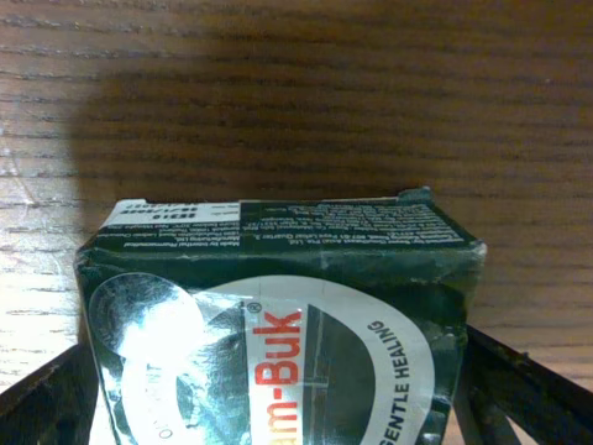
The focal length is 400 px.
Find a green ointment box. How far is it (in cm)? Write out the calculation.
Location: (277, 308)
Opposite edges: (90, 326), (466, 315)
Size in pixels = sqrt((466 - 90)^2 + (326 - 315)^2) = 376 px
True size: about 5.9 cm
Distance from the camera = focal length * true size / size in pixels = 400 * 5.9 / 376 = 6.3 cm
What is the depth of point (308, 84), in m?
0.071
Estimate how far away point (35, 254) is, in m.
0.084
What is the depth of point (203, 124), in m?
0.074
